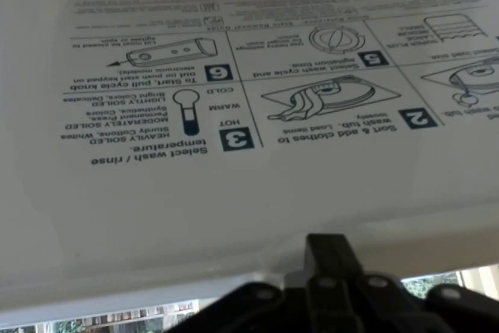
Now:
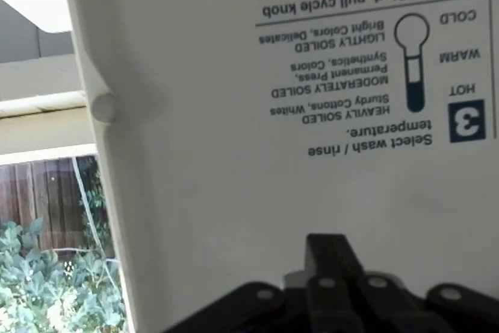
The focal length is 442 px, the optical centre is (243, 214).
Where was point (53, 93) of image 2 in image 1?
out of view
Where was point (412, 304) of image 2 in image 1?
on the gripper
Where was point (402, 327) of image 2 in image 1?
on the gripper
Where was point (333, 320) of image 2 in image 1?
on the gripper
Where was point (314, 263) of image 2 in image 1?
on the gripper
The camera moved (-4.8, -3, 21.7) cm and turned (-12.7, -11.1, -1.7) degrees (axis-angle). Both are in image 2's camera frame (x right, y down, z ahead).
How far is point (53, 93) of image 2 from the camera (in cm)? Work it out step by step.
In image 1: out of view, so can't triangulate
Depth by eye ≈ 51.5 cm
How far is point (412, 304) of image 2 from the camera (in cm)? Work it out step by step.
In image 1: it moves with the camera, so can't triangulate
Depth by eye ≈ 11.7 cm
